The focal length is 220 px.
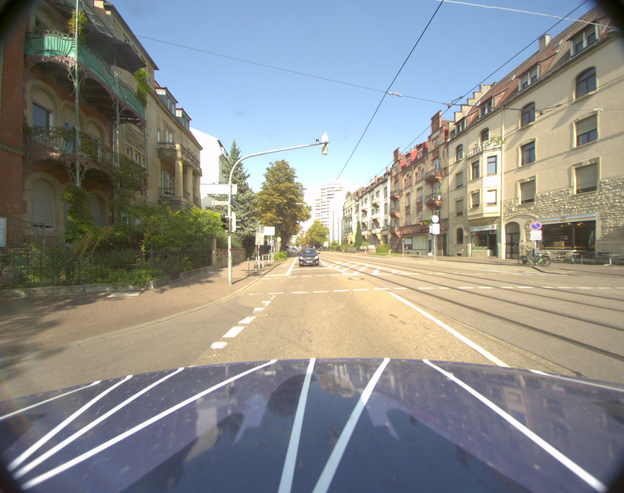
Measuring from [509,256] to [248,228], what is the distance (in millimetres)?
25947

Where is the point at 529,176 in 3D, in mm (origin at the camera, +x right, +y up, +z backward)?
(19132, 6390, -19356)

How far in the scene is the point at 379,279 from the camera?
10.8 meters

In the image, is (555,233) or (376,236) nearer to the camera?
(555,233)

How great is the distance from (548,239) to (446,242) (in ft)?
39.5

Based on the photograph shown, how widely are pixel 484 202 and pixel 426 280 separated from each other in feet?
60.6

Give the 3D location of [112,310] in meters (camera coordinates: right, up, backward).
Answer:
(-5.29, -1.61, -5.76)

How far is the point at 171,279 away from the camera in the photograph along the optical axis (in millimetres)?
9000

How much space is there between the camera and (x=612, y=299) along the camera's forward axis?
21.4 feet

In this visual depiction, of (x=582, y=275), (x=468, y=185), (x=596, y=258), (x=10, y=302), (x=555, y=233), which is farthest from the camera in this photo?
(x=468, y=185)

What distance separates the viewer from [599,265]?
1475cm

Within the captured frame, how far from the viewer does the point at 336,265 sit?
736 inches

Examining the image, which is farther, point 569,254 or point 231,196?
point 569,254

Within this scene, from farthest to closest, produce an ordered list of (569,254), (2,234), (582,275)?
(569,254), (582,275), (2,234)

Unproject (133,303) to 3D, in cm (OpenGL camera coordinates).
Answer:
(-525, -160, -642)

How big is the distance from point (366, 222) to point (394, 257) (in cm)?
2667

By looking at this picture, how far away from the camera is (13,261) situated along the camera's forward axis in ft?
20.1

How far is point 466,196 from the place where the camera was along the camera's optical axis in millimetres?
26203

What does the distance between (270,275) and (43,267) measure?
8.75m

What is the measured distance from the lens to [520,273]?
1405 cm

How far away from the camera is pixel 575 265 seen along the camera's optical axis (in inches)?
624

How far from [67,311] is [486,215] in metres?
29.9

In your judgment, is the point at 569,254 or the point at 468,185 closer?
the point at 569,254
